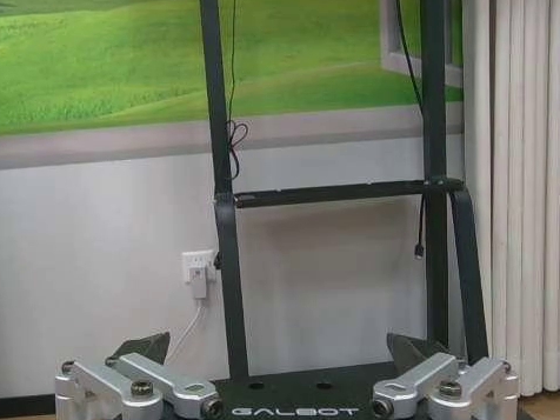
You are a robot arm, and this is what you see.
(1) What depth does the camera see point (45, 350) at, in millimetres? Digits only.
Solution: 1227
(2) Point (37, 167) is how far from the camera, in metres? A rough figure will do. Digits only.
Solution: 1.18
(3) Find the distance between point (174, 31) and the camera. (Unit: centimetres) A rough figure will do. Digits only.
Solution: 118
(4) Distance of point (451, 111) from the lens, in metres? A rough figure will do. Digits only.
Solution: 1.26
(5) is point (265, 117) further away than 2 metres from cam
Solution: no
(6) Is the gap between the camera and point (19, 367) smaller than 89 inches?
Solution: yes
